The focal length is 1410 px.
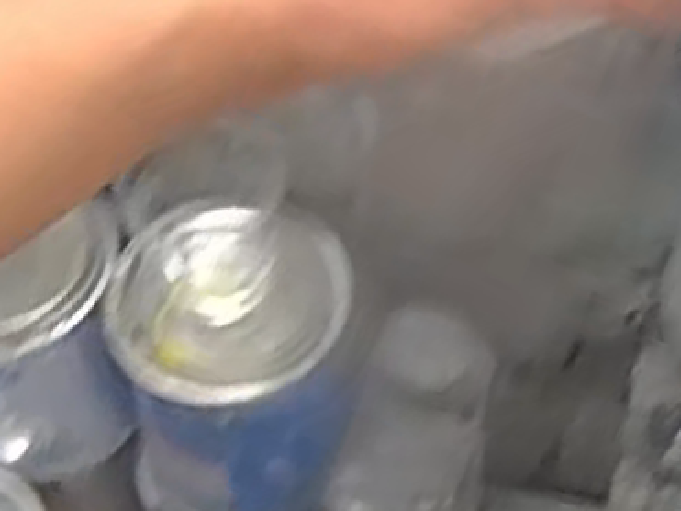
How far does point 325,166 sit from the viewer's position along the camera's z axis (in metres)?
0.65

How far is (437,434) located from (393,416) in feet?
0.08

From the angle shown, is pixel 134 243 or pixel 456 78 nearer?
pixel 456 78

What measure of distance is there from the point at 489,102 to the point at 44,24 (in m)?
0.36

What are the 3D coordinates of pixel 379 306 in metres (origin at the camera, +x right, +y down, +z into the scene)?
(0.020, 0.025, 0.708)

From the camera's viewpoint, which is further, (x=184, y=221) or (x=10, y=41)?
(x=184, y=221)

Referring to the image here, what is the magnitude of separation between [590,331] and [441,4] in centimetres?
47.7

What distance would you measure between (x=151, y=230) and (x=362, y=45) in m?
0.39

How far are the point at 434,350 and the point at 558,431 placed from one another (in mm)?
168

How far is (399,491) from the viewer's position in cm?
67.3

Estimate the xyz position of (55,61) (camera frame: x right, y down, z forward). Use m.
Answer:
(-0.050, -0.034, 0.251)

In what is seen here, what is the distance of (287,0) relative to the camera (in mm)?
265

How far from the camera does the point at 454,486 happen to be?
26.89 inches

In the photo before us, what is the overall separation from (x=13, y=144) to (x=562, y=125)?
376 millimetres

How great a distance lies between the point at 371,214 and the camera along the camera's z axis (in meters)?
0.67

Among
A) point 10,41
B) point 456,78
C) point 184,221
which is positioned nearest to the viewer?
point 10,41

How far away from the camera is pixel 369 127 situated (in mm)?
629

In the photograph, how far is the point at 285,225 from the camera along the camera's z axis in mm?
636

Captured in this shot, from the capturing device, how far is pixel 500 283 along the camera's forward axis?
2.259 feet

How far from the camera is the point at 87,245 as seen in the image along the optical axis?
0.66 meters

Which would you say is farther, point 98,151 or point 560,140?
point 560,140

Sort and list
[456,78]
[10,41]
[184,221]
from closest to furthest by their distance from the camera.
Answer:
1. [10,41]
2. [456,78]
3. [184,221]

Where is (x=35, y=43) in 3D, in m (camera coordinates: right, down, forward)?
(-0.053, -0.037, 0.251)
